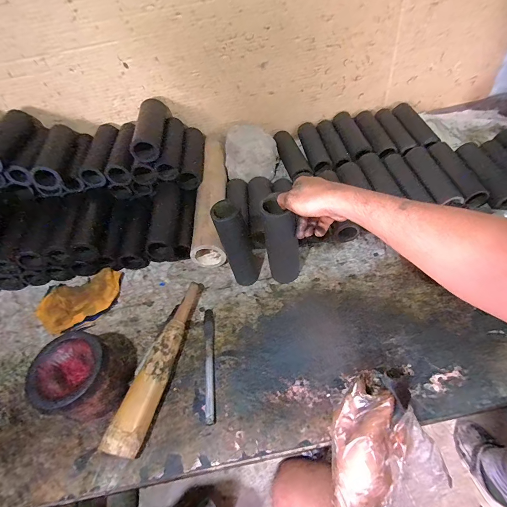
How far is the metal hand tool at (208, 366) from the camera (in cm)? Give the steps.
Opposite edges: (208, 309), (210, 425)
Real span across the view ≈ 18.9 cm
Apparent span = √((210 − 208)² + (425 − 309)²) = 116 px
Focal length ≈ 300 px
Depth = focal length × real span ÷ apparent span = 300 × 18.9 ÷ 116 = 48.9 cm
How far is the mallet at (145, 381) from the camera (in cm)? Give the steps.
Opposite edges: (201, 284), (115, 457)
Real span across the view ≈ 31.3 cm
Apparent span = √((201 − 115)² + (457 − 284)²) = 193 px
Depth = focal length × real span ÷ apparent span = 300 × 31.3 ÷ 193 = 48.7 cm
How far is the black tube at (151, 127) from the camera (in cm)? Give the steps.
Opposite edges: (159, 100), (140, 163)
Real span across the view ≈ 14.9 cm
Apparent span = √((159 − 140)² + (163 − 100)²) = 66 px
Depth = focal length × real span ÷ apparent span = 300 × 14.9 ÷ 66 = 67.7 cm
